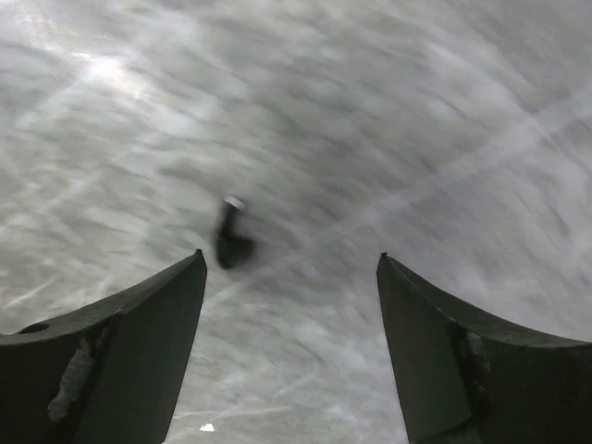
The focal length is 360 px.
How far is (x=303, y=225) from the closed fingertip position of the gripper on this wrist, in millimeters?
21

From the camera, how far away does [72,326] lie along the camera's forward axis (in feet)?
0.25

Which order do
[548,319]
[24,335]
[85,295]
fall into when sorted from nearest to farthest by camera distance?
[24,335] < [85,295] < [548,319]

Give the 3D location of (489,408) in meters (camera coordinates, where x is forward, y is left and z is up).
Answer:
(0.062, -0.032, -0.032)

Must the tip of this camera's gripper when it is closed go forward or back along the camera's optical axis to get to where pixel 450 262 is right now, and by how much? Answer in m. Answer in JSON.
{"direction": "forward", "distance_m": 0.025}

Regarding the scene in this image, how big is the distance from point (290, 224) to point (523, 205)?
0.341 ft

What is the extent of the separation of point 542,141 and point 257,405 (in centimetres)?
20.4

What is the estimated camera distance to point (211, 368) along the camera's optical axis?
0.20 meters

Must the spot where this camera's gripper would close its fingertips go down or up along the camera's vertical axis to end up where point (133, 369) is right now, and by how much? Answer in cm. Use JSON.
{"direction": "down", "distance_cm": 1.8}

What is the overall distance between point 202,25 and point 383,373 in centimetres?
19.6

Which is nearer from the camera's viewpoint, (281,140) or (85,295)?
(281,140)

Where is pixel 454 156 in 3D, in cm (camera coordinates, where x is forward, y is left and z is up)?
(14.9, -6.2, 2.6)

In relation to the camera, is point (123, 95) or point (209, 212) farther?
point (209, 212)

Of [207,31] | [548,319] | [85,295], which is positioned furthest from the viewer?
[548,319]

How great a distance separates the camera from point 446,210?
0.16 metres

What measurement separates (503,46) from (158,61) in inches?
4.84

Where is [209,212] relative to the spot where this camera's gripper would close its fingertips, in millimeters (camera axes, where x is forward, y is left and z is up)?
(6, 35, 22)

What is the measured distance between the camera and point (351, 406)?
0.22 metres

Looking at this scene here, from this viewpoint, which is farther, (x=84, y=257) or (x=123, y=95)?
(x=84, y=257)

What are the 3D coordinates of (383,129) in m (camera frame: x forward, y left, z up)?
(0.142, -0.031, 0.035)

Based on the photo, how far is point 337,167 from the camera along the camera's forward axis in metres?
0.15

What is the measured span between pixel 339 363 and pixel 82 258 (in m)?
0.14

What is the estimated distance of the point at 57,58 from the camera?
12.5 cm

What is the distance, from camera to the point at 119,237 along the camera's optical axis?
0.16 m

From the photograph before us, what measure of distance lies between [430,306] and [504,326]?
0.056ft

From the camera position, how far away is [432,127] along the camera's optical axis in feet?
0.47

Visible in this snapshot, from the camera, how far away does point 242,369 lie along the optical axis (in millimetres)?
203
